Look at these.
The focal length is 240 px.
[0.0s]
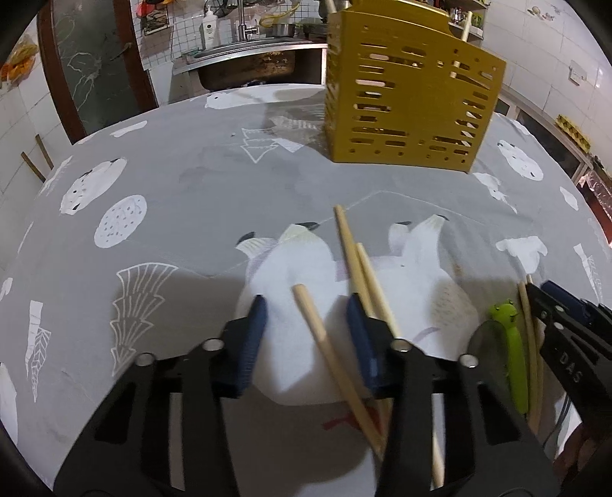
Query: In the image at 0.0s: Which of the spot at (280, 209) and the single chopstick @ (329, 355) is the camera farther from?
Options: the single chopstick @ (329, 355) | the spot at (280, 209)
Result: the spot at (280, 209)
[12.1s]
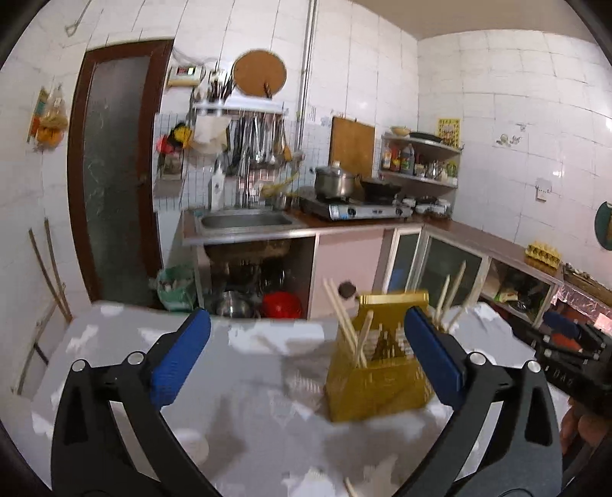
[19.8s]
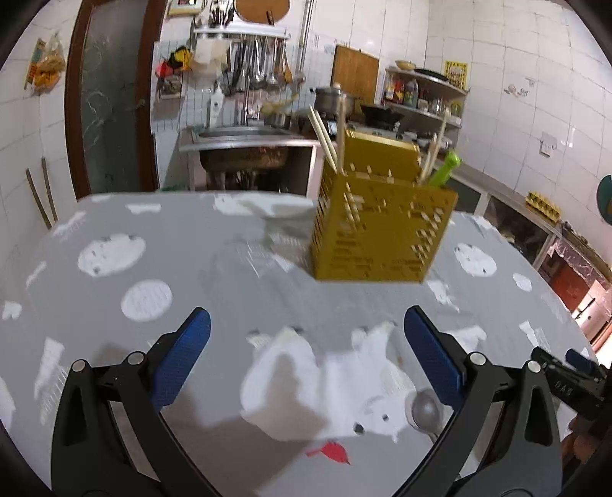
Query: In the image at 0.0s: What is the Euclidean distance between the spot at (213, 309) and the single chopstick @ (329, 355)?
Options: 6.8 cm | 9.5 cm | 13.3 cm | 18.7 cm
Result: 6.8 cm
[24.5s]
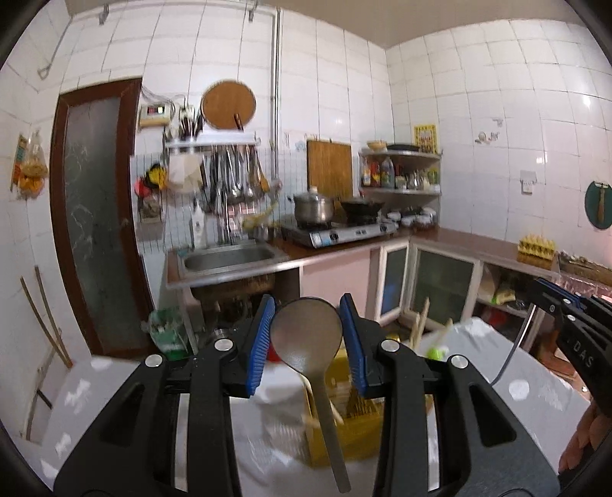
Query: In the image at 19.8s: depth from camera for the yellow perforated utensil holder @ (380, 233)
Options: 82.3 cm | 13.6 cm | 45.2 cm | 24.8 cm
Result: 24.8 cm
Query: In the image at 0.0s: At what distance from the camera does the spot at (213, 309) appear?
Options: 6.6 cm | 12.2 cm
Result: 12.2 cm
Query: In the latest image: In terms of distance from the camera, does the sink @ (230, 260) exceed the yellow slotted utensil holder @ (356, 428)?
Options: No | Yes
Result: Yes
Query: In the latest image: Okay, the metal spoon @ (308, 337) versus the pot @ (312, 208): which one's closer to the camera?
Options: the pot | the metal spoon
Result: the metal spoon
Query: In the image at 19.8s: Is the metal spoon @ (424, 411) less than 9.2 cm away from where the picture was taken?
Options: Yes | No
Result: No
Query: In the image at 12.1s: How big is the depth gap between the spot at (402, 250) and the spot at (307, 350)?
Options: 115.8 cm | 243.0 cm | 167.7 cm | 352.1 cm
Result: 115.8 cm
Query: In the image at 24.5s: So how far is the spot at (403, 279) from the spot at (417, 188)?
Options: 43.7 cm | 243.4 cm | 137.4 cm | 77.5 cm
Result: 77.5 cm
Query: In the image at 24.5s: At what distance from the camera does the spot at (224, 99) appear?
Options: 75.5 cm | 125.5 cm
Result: 125.5 cm
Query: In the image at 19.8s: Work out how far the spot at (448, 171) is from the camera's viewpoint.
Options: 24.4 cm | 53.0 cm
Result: 24.4 cm
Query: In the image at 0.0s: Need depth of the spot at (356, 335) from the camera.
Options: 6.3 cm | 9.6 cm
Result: 9.6 cm
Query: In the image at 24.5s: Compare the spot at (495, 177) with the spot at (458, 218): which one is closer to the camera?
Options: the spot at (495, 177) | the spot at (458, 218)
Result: the spot at (495, 177)
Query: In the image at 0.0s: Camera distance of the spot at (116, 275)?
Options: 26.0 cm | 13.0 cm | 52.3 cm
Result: 13.0 cm
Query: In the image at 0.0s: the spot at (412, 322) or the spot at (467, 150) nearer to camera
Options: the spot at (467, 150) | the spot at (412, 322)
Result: the spot at (412, 322)
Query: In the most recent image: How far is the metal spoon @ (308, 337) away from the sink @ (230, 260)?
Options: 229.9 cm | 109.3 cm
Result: 109.3 cm
